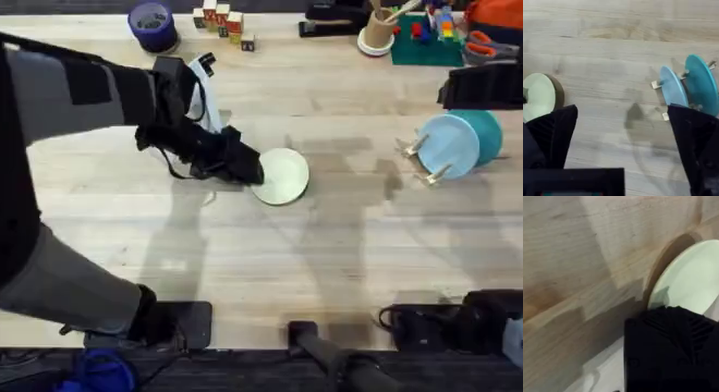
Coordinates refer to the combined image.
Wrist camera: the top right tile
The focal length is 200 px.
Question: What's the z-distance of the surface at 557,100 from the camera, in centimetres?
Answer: 45.9 centimetres or so.

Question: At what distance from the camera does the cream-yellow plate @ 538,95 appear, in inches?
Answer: Depth: 18.3 inches.

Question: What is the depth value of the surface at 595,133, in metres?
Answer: About 0.441 metres from the camera.

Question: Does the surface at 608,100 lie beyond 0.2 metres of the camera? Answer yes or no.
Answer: yes

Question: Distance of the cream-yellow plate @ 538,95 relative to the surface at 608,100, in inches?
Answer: Just about 6.6 inches.

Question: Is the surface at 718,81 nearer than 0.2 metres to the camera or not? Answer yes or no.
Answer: no

